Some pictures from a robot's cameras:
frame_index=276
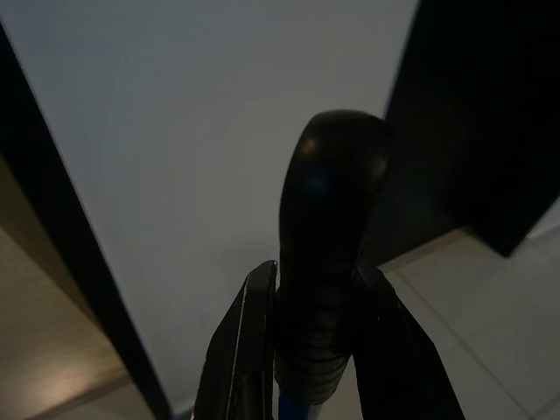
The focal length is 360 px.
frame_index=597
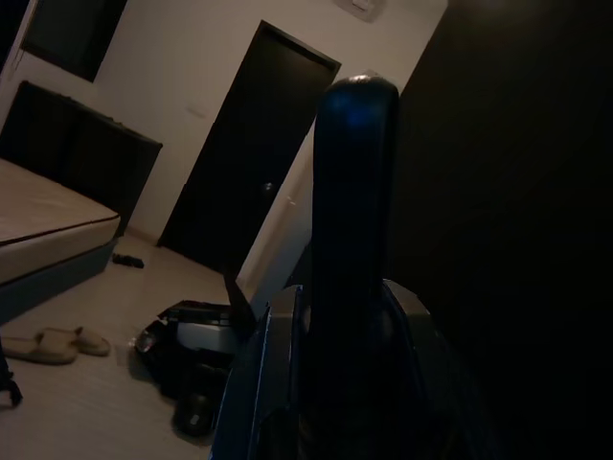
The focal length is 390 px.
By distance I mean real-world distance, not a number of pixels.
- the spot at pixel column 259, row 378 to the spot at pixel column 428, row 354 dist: 0.033 metres
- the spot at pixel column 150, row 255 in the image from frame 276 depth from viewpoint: 0.359 metres
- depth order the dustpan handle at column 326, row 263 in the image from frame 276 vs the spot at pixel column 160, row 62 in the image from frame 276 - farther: the spot at pixel column 160, row 62 in the image from frame 276
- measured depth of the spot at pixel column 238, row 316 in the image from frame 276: 0.076 metres
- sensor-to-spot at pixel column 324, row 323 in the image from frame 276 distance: 0.076 metres
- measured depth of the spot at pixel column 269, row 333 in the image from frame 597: 0.082 metres
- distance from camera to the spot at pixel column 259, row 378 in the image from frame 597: 0.071 metres
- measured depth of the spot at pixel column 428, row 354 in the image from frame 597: 0.074 metres
